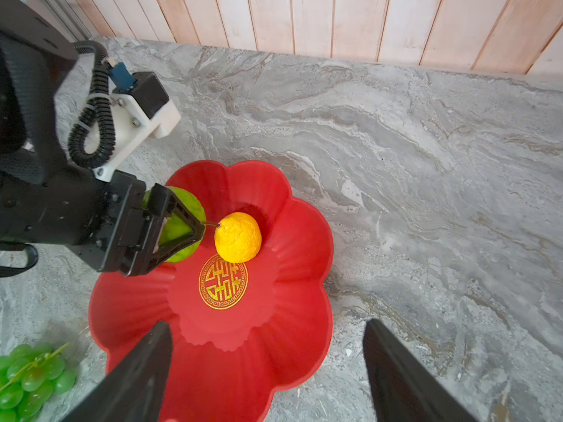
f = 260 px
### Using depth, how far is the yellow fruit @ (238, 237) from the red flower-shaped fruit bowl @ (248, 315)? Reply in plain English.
distance from the yellow fruit @ (238, 237) to the red flower-shaped fruit bowl @ (248, 315) is roughly 3.2 inches

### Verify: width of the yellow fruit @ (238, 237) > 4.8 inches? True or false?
false

